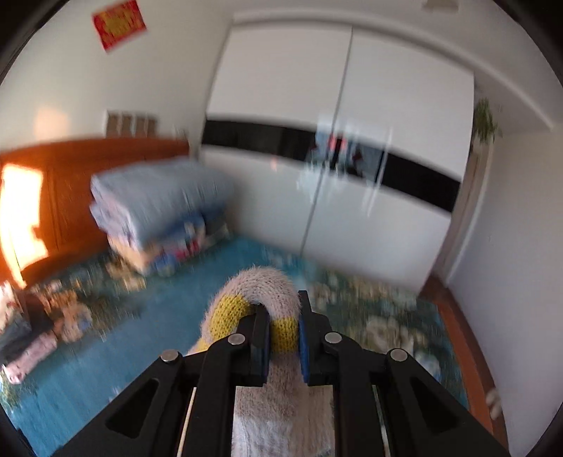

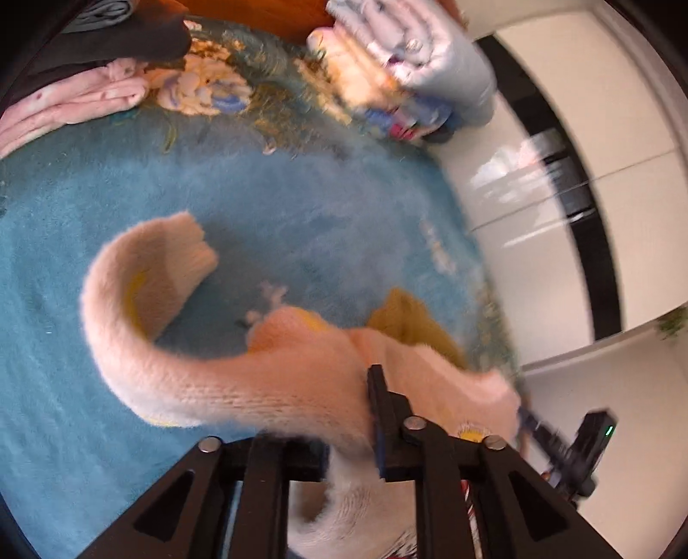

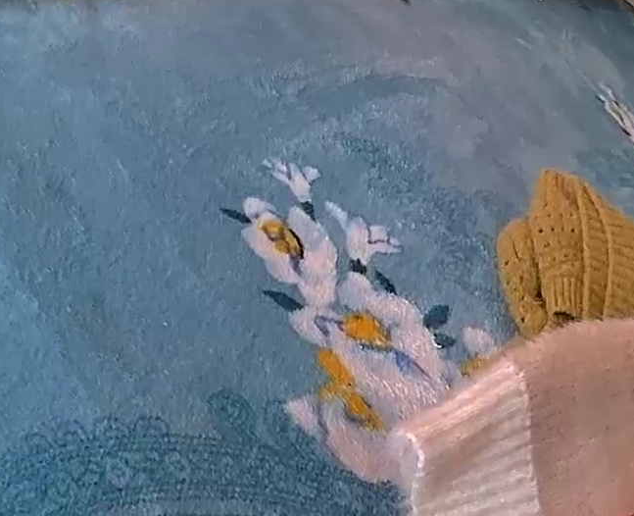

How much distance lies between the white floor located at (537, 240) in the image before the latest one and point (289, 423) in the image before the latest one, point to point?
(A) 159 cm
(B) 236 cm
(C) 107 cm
(A)
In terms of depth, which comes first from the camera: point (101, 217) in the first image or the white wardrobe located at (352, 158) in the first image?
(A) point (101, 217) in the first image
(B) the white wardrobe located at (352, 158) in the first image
(A)
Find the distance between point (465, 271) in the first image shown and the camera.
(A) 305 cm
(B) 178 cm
(B)
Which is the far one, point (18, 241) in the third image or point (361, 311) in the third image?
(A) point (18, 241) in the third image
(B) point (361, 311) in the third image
(B)
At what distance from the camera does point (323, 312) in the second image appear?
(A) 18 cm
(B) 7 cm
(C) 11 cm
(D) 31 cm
(D)
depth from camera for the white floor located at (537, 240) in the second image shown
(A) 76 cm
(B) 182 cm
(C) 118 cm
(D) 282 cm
(C)
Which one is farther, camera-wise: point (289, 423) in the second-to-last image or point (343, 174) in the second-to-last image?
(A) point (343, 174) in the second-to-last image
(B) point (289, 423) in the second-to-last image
(A)
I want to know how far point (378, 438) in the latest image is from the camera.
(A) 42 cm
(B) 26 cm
(B)
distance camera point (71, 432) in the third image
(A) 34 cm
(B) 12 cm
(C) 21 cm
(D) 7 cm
(C)
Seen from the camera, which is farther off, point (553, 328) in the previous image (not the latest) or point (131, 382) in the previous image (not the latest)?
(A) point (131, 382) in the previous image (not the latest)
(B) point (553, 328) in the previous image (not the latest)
(B)
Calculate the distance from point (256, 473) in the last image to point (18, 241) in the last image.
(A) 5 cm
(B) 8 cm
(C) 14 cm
(C)
